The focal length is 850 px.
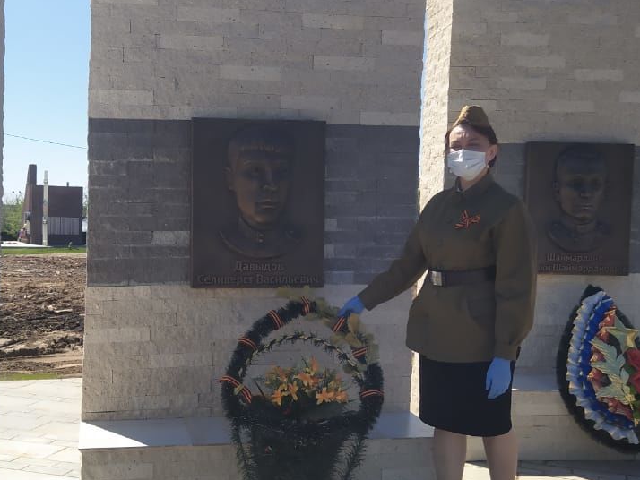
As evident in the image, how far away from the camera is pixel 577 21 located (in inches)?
247

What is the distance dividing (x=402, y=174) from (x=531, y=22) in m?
1.92

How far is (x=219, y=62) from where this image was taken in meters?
4.81

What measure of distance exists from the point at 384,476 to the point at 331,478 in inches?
24.6

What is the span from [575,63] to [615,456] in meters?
2.80

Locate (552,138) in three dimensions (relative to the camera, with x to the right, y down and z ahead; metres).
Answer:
(1.66, -0.73, 6.26)

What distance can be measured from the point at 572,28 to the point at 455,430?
3399mm

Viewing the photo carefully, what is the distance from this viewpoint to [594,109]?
6311mm

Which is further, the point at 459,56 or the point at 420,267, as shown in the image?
the point at 459,56

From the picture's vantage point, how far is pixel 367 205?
5063mm

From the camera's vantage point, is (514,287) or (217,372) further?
(217,372)

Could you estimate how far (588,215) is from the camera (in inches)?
243

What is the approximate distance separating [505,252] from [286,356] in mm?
1574

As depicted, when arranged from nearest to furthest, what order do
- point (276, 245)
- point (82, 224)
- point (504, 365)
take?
1. point (504, 365)
2. point (276, 245)
3. point (82, 224)

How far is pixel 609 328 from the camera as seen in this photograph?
602 centimetres

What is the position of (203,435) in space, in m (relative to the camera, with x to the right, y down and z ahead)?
(-0.63, 1.05, 4.48)

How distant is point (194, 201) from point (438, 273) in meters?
1.43

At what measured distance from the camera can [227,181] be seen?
474 cm

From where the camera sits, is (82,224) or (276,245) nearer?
(276,245)

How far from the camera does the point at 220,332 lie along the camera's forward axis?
488cm

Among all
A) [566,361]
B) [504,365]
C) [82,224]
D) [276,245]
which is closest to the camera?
[504,365]

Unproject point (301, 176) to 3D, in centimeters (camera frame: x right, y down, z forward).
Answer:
(-11, -36, 484)

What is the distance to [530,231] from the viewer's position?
406 centimetres
